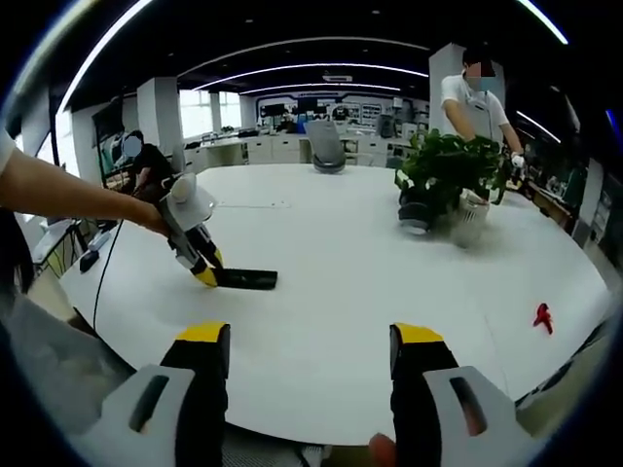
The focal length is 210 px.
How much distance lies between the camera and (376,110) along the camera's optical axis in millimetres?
3545

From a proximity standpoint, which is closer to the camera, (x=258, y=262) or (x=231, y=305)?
(x=231, y=305)

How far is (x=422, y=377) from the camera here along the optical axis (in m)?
0.060

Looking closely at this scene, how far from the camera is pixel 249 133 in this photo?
265.9cm

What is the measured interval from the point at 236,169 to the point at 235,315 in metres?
0.992

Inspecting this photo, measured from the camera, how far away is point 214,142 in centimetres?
274.3

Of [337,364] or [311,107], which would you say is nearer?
[337,364]

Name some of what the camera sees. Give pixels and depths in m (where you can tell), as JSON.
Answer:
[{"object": "potted green plant", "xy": [448, 175], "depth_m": 0.451}, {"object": "table", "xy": [331, 292], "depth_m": 0.345}, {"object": "ribbed glass", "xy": [468, 222]}]

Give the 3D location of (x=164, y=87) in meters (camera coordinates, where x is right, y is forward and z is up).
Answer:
(-2.093, 1.807, 2.140)

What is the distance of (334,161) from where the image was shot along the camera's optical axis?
94.8 cm

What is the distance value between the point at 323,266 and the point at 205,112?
14.498 feet

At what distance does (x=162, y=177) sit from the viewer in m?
1.761

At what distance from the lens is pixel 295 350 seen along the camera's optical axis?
25.1 cm

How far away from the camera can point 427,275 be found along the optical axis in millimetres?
364

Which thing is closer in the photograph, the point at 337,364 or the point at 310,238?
the point at 337,364

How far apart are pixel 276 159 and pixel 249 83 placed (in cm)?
273.5

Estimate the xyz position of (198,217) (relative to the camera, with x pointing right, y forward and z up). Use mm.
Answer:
(-163, 268, 26)

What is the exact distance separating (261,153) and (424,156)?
2168mm
